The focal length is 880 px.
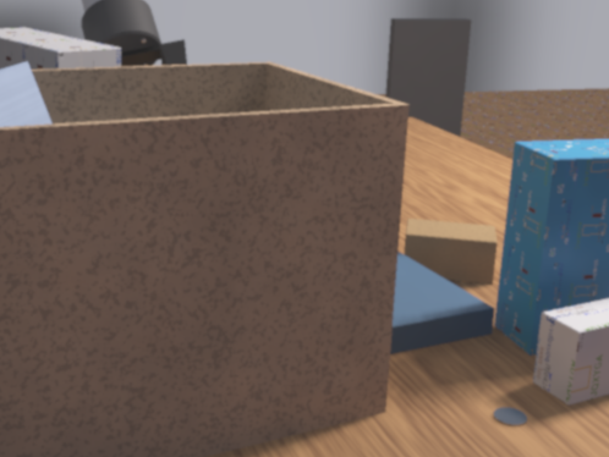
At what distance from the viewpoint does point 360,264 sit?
0.58m

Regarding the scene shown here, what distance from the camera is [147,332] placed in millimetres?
517

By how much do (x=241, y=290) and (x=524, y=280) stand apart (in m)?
0.28

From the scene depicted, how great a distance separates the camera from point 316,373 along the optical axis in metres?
0.59

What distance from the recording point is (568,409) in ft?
2.11

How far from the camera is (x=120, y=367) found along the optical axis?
1.692 feet

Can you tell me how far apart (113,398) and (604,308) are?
0.38 m

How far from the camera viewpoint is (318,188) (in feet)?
1.79

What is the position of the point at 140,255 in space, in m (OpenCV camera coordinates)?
(-0.094, 0.016, 0.500)

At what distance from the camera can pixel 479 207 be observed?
1.12 meters

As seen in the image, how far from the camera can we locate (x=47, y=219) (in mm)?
467

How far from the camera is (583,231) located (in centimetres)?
70.1

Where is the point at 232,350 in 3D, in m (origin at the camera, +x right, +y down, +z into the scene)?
(-0.045, 0.076, 0.550)

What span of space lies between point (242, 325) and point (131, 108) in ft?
0.72

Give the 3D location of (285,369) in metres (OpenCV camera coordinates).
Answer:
(-0.012, 0.091, 0.574)
